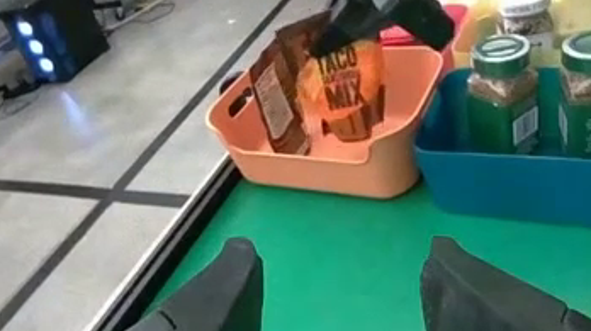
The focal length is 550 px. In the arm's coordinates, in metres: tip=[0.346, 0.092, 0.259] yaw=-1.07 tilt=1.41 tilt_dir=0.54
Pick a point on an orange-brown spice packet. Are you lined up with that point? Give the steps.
Orange-brown spice packet: at (345, 85)
Going straight down, the gripper lands: below the picture
Error right in the picture ≈ 0.013 m
Error up in the picture ≈ 0.362 m
Picture right, in the arm's axes = (cos(yaw), sin(yaw)) = (cos(-1.07), sin(-1.07)) = (0.480, -0.877)
Picture up, in the arm's axes = (-sin(yaw), cos(yaw)) = (0.877, 0.480)
Move = error right × picture right + error up × picture up = 0.013 × (0.480, -0.877) + 0.362 × (0.877, 0.480) = (0.324, 0.162) m
Goal = tip + move = (0.346, 0.092) + (0.324, 0.162) = (0.670, 0.254) m
Distance to move = √(0.324² + 0.162²) = 0.362 m
Lined up (within 0.02 m)? 0.362 ≥ 0.02, so no
